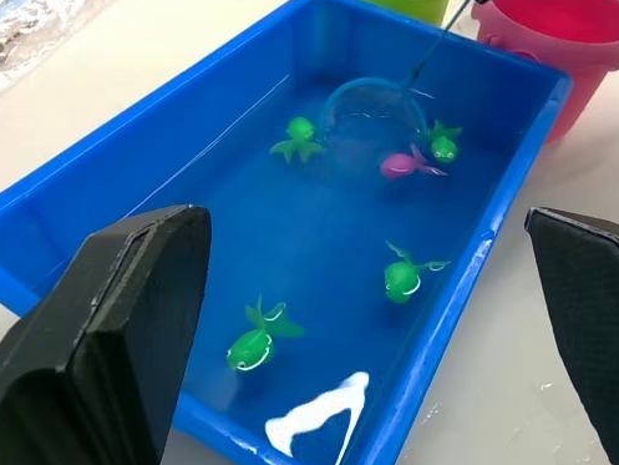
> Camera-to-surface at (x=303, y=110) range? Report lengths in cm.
35.4 cm.
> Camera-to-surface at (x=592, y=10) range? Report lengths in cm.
36.5 cm.
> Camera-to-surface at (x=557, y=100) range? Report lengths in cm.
28.3 cm.
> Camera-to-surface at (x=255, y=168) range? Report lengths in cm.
31.7 cm.
